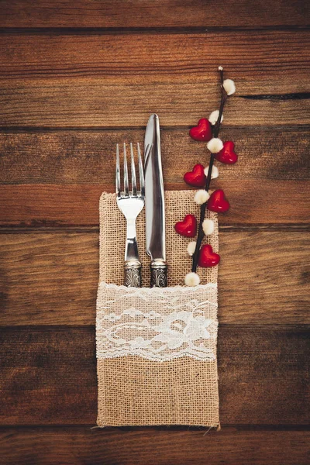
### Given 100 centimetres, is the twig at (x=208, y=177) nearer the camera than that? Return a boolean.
True

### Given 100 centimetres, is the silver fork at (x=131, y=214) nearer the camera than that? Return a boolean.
True

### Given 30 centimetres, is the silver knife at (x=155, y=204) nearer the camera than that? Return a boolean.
False

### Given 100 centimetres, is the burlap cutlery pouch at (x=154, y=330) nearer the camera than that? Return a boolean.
True

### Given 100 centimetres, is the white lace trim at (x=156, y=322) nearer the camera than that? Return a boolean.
True

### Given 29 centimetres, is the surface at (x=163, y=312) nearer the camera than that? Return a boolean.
False

